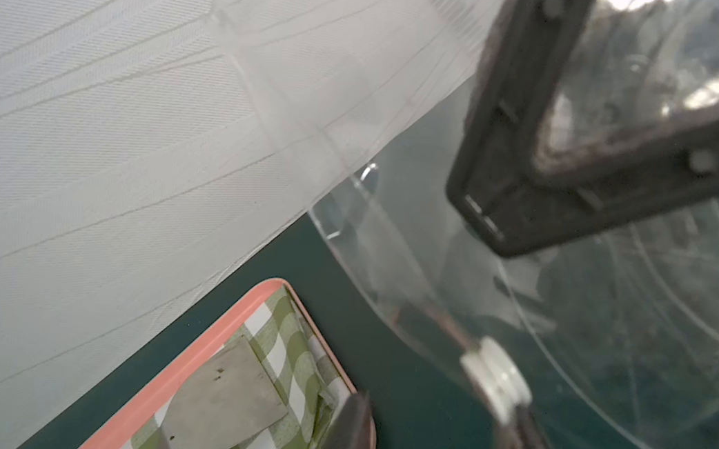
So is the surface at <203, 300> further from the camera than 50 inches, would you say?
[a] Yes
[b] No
[b]
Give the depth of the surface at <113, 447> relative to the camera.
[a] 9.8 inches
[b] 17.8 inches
[b]
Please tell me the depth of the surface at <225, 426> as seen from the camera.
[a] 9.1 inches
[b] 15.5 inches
[b]
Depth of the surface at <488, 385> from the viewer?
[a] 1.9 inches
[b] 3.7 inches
[b]
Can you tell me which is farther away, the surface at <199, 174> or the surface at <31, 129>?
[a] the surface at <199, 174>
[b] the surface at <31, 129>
[a]
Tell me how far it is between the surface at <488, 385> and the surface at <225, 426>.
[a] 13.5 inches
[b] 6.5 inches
[a]
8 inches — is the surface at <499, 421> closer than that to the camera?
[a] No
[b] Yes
[b]
